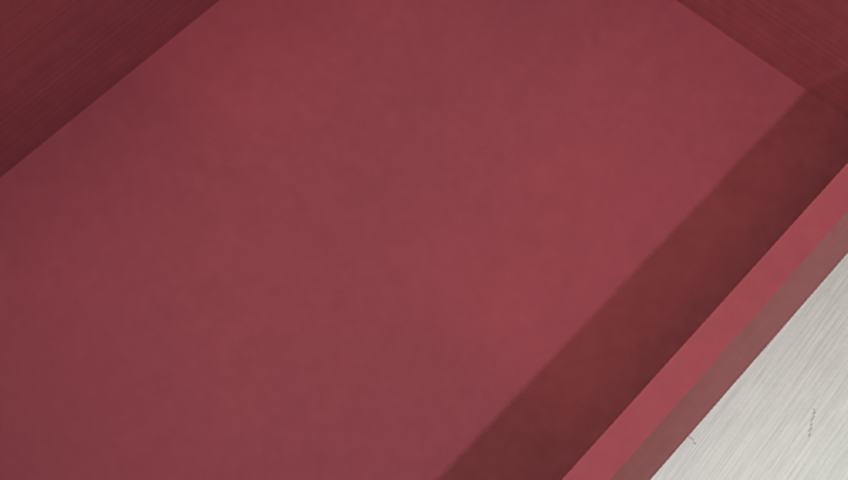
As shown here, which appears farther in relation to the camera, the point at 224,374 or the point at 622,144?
the point at 622,144

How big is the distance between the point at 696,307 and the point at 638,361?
0.069ft

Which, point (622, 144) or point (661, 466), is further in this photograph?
point (622, 144)

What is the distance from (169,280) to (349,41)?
84 millimetres

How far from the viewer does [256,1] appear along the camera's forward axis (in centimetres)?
37.5

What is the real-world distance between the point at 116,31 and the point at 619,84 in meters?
0.13

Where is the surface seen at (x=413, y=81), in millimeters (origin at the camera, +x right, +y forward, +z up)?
(-3, 364, 42)

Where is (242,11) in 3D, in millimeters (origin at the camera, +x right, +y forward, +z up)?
(-50, 374, 63)

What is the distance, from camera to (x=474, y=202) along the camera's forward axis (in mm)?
347

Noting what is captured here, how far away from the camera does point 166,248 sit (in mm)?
340

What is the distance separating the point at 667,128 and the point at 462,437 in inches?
3.99

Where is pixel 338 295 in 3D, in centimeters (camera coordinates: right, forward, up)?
(-2.1, 33.4, -1.4)

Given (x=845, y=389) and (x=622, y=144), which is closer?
(x=845, y=389)

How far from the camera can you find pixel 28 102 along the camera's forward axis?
33.8 centimetres

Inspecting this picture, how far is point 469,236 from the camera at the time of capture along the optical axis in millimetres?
342

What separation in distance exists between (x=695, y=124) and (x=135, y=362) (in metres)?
0.16

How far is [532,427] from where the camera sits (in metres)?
0.32

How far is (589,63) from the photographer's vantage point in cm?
36.7

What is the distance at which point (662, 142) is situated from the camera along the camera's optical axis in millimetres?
356

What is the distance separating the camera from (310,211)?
345 millimetres

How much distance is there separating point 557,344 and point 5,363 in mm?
132
